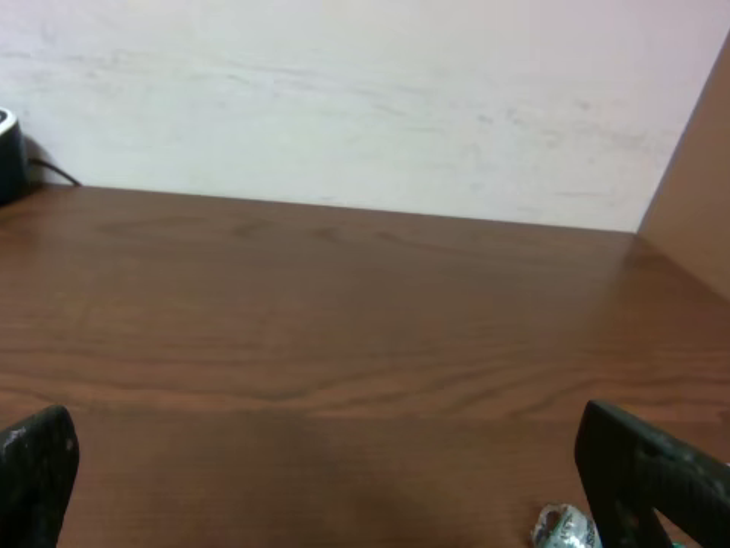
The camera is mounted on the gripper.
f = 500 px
distance camera to the point at (95, 448): 26.2 cm.
depth reading for the point at (444, 480): 29.4 cm.
the point at (276, 283) depth (from camera): 44.2 cm.
the point at (444, 480)–the point at (306, 46) distance: 45.0 cm.
camera range to the point at (231, 440): 28.7 cm.
